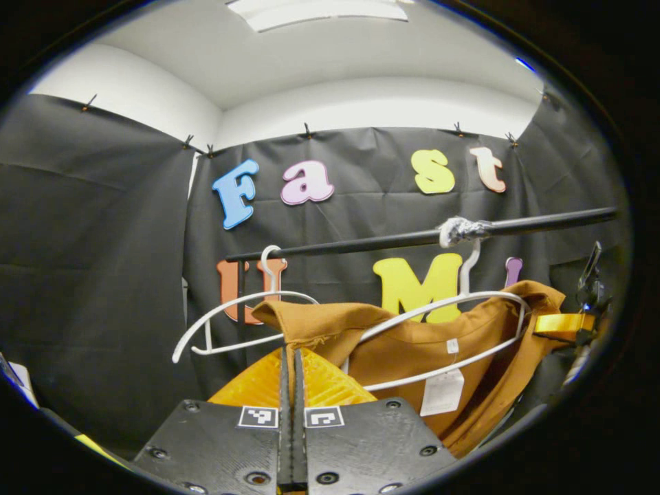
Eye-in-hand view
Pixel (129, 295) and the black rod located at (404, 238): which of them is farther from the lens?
pixel (129, 295)
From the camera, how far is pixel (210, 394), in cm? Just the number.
66.3
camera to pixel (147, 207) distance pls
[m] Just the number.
0.618
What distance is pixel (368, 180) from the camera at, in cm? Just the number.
81.0
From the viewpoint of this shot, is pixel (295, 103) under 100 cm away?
No.
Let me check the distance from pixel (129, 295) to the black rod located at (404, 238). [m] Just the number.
0.836
